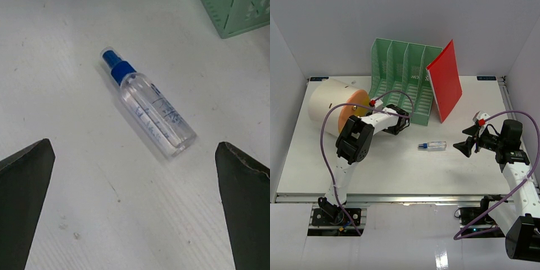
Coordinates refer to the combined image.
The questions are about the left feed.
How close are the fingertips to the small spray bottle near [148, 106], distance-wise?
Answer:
Estimated at 182 mm.
